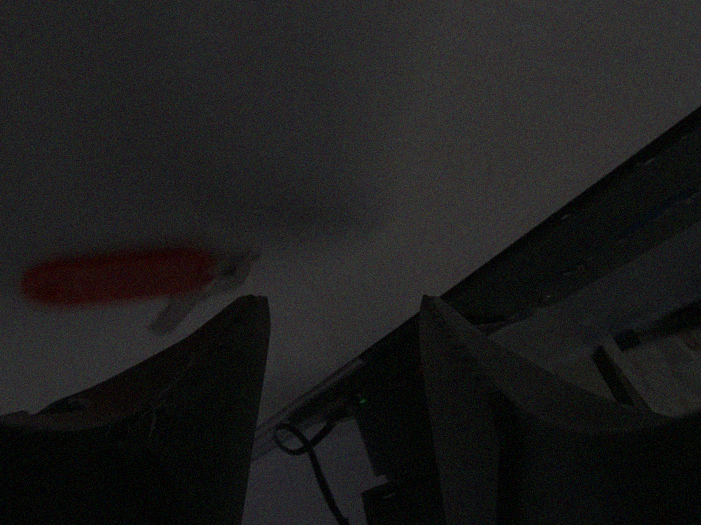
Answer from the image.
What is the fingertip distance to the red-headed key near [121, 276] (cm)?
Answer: Approx. 6.0 cm
